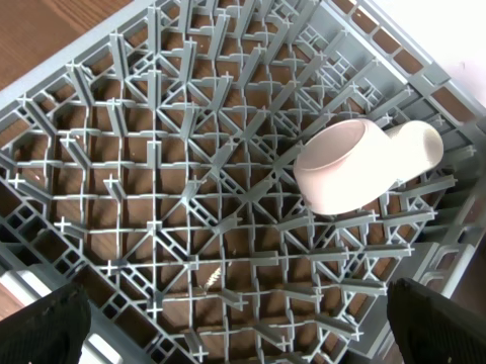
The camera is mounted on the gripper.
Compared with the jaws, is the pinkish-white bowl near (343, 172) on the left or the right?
right

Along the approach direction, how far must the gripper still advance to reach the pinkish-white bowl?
approx. 23.3 cm

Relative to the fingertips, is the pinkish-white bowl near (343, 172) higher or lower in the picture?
higher

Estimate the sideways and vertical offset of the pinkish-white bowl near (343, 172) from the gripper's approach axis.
11.1 cm to the right; 6.5 cm down

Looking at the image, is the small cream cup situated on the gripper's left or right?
right

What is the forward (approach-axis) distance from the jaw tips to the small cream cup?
approx. 27.4 cm

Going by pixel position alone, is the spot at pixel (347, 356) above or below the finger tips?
below

